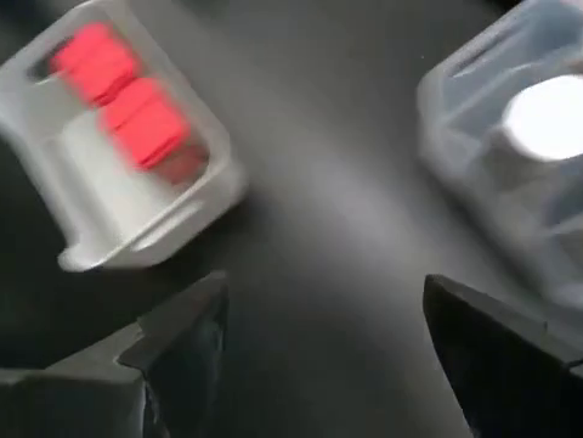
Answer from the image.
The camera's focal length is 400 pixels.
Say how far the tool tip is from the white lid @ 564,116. approximately 19.3 centimeters
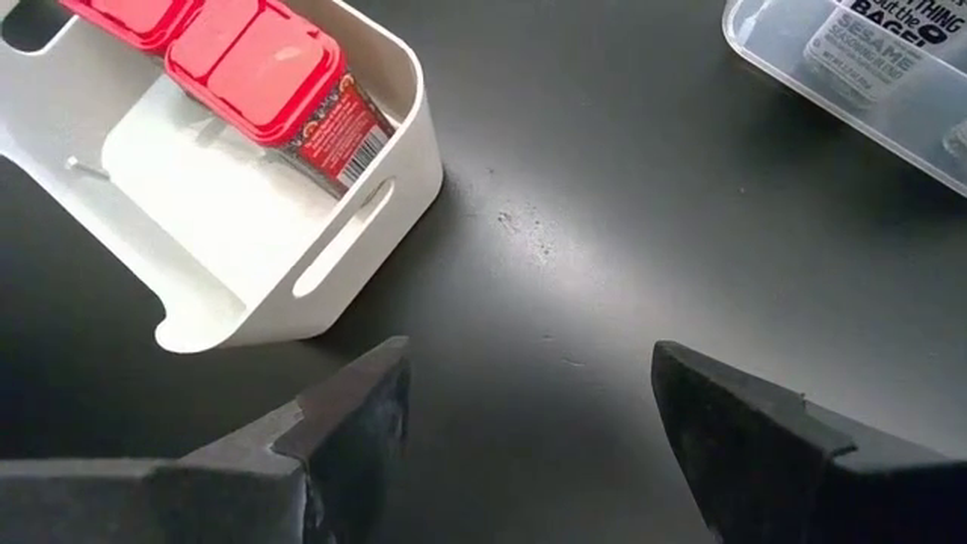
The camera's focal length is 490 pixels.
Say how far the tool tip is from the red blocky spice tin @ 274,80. approximately 14.2 centimeters
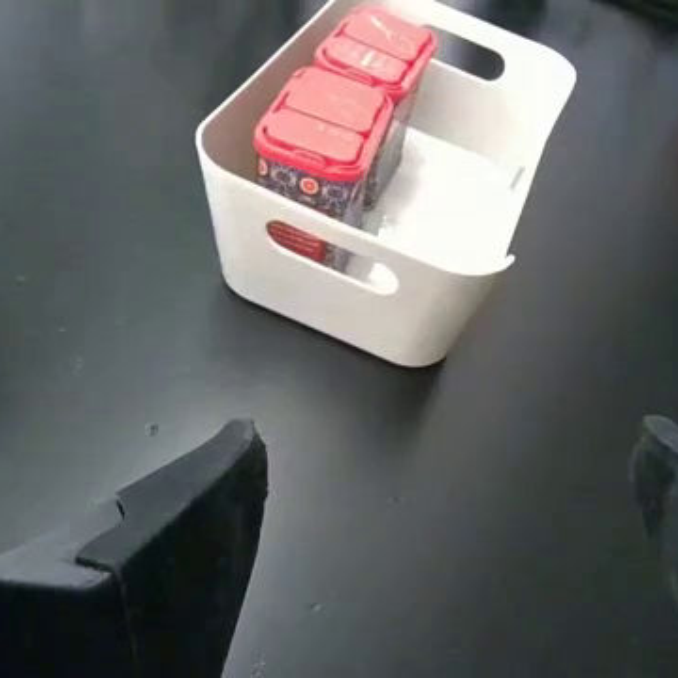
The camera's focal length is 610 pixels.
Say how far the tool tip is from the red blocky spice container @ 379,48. approximately 25.2 centimeters
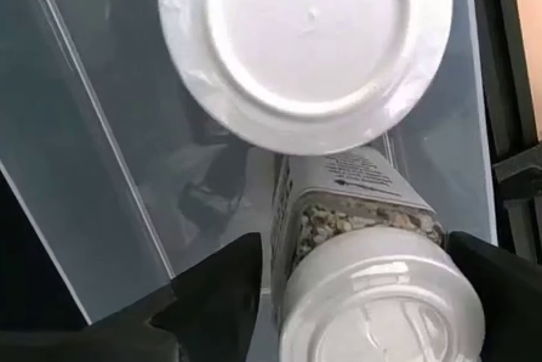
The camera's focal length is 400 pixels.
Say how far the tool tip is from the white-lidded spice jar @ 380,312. approximately 3.6 centimeters
